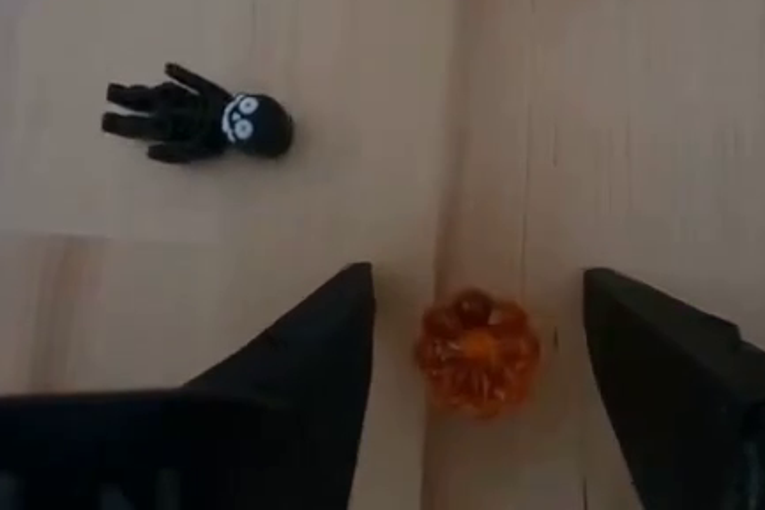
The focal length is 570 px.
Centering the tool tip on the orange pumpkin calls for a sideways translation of 0.5 centimeters to the left.
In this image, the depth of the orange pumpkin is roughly 10.5 centimeters.
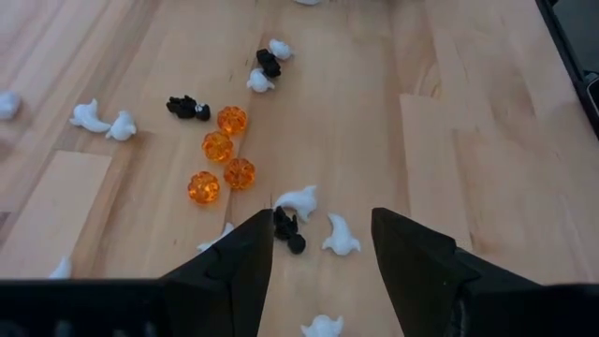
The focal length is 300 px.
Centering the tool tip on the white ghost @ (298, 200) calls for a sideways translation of 1.3 centimeters to the left.
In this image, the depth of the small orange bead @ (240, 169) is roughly 22.7 centimeters.
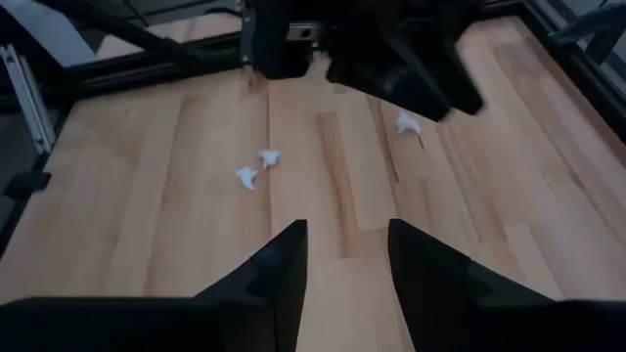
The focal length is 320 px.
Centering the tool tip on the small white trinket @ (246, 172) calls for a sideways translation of 9.5 centimeters to the left.
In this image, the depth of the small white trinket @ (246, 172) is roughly 39.0 centimeters.
